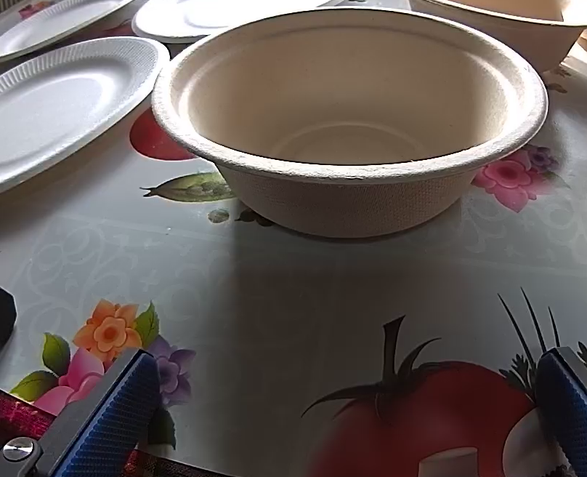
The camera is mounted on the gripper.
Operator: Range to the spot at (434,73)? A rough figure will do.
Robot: It's about 17 cm away.
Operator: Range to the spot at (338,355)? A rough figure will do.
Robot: It's about 12 cm away.
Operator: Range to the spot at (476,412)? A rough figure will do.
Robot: It's about 10 cm away.
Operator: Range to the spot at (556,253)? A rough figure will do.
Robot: It's about 13 cm away.
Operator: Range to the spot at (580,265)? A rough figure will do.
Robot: It's about 13 cm away.
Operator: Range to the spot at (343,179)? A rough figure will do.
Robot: It's about 10 cm away.
